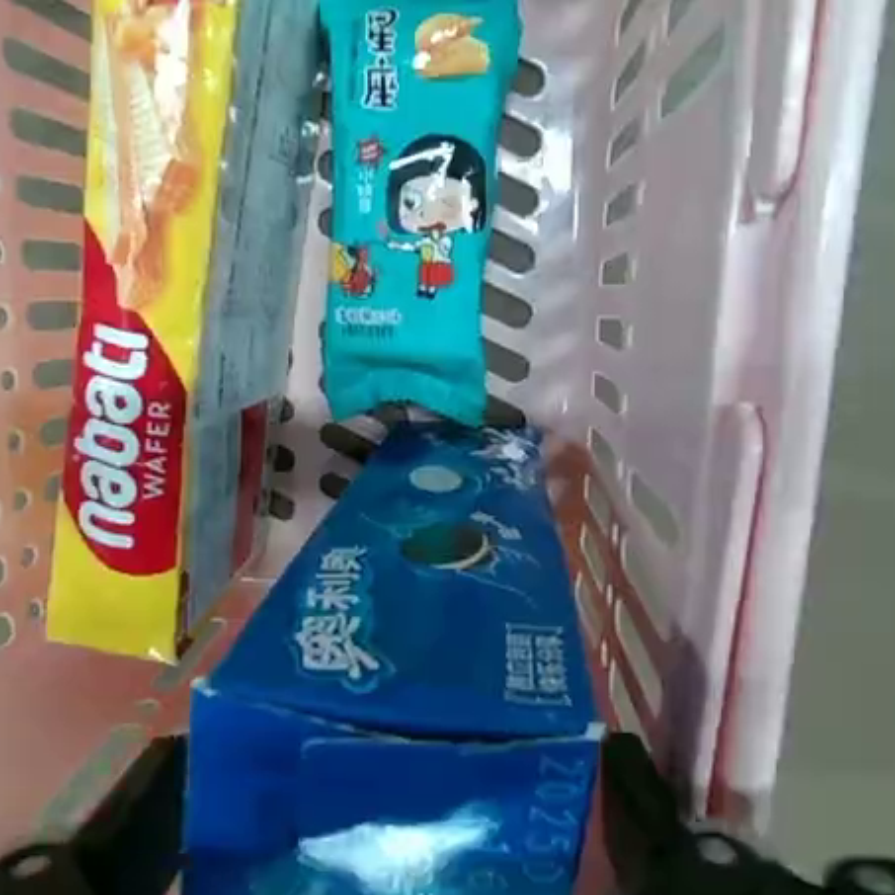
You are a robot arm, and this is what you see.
The lateral move that lines the hand up with the yellow pack at pixel (x=129, y=425) is 7 cm to the left.
Comparing distances from the fingertips to the blue pack at pixel (x=382, y=850) and to the teal pack at pixel (x=409, y=295), the shorter one belongs to the blue pack.
Looking through the wrist camera, the vertical separation between the gripper's forward line and the yellow pack at pixel (x=129, y=425) is 6 cm up.
The remaining forward travel before the fingers are even with the yellow pack at pixel (x=129, y=425) is 3 cm.
